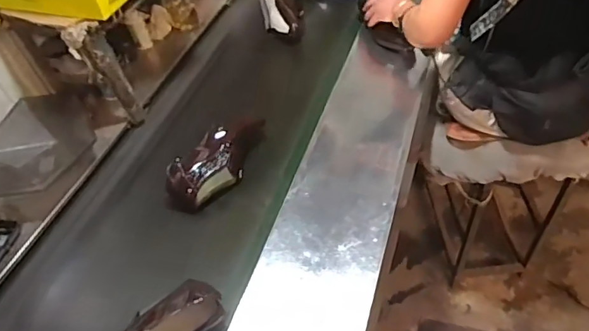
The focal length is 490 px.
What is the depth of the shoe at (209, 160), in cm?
125.9
